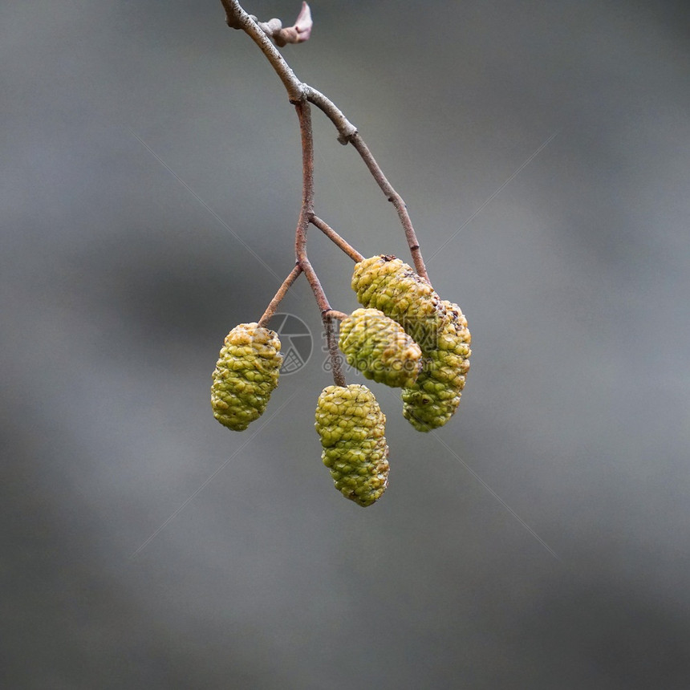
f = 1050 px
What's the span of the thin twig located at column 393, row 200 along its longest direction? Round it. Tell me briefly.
close to 2 centimetres
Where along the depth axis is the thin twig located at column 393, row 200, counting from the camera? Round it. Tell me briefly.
Maybe 15 centimetres.
